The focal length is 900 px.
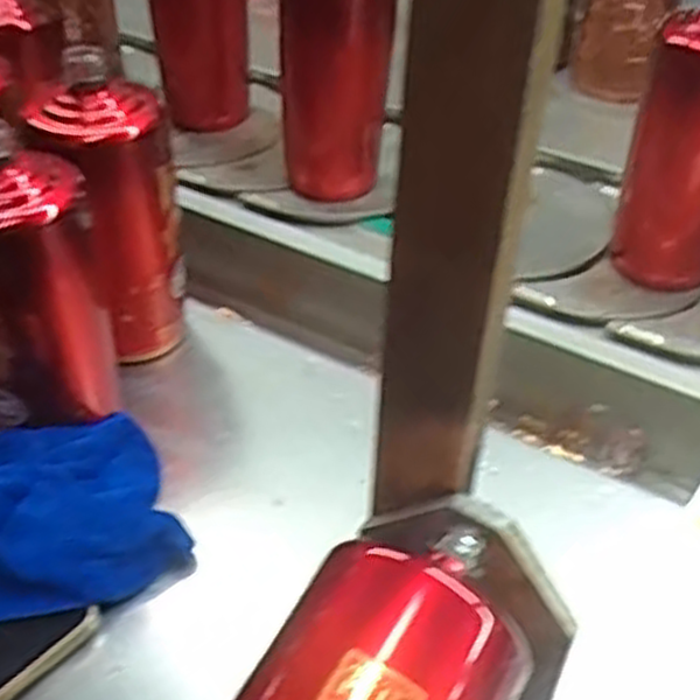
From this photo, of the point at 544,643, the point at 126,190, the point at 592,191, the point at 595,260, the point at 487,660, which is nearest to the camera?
the point at 487,660

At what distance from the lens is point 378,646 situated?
0.307 meters

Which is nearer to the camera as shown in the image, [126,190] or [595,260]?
[126,190]

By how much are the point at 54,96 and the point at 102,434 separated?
0.640ft

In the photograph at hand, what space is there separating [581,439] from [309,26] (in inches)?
13.36

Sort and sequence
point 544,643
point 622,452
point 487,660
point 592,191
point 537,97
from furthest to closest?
point 592,191 → point 622,452 → point 544,643 → point 487,660 → point 537,97

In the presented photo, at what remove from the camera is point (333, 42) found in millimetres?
660

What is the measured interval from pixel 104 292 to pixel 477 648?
32.7 cm

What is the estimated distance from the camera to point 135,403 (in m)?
0.595

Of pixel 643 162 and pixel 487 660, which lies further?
pixel 643 162

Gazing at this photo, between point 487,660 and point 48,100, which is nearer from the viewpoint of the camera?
point 487,660

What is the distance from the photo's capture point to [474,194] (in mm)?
275

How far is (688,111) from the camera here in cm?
56.3

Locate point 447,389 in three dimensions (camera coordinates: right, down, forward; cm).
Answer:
(3.6, 1.4, 33.0)

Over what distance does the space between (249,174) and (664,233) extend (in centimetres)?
32.0

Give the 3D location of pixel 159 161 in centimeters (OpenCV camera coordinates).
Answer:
(-11.1, -10.9, 53.3)

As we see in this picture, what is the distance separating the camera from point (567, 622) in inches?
13.88

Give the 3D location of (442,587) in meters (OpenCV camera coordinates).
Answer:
(0.033, 0.085, 0.319)

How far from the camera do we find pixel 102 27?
78.8 centimetres

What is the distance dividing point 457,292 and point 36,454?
29.3 cm

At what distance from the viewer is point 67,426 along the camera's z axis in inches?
20.07

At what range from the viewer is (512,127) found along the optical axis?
26.1 centimetres

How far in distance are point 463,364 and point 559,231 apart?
1.254 ft
